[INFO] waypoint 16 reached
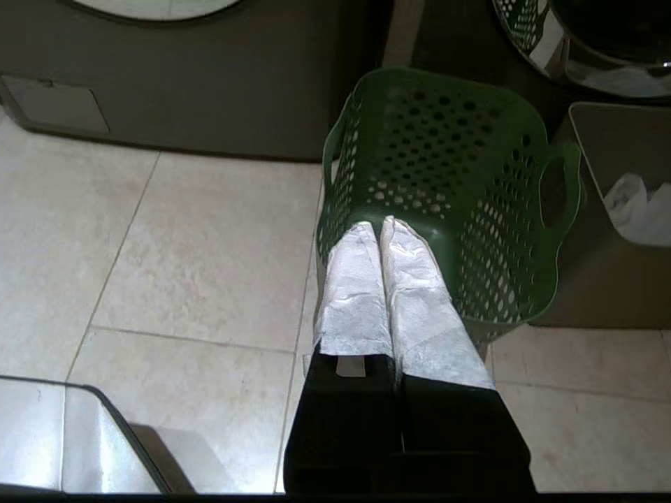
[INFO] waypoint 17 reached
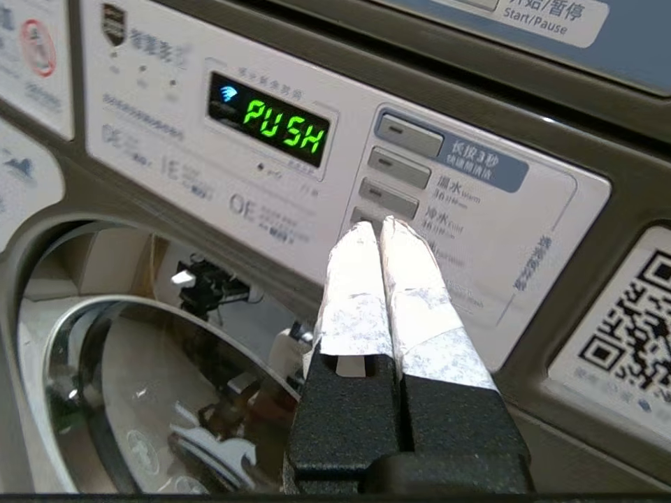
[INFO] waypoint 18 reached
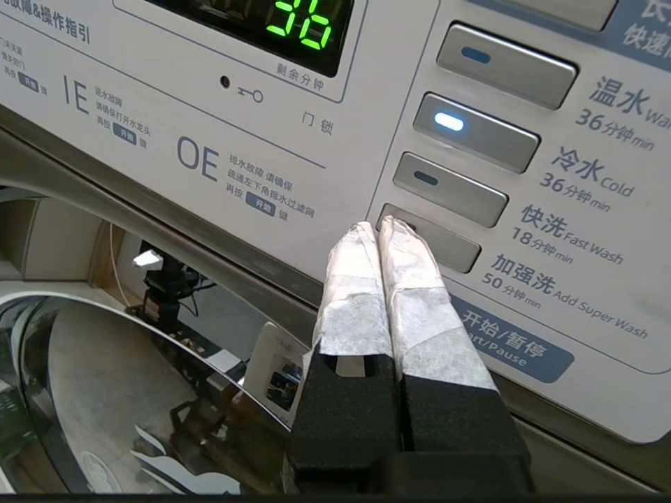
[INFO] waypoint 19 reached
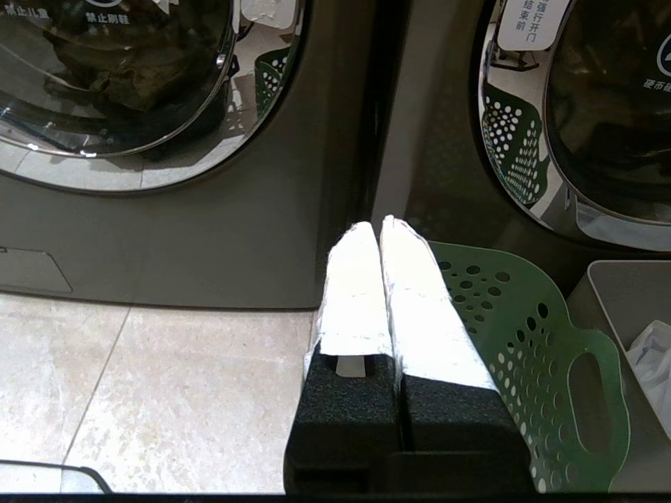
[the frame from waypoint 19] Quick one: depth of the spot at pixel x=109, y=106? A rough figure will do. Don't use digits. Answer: five hundred thirty-one millimetres
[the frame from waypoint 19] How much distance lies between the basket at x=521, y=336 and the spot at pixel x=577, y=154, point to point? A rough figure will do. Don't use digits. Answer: two hundred forty-six millimetres
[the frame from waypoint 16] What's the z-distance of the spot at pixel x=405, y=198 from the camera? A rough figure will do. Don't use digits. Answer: eight hundred fifty-nine millimetres
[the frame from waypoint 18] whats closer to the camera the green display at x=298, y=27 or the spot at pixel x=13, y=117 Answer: the green display at x=298, y=27
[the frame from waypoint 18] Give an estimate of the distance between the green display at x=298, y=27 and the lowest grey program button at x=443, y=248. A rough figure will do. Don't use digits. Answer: sixty-four millimetres
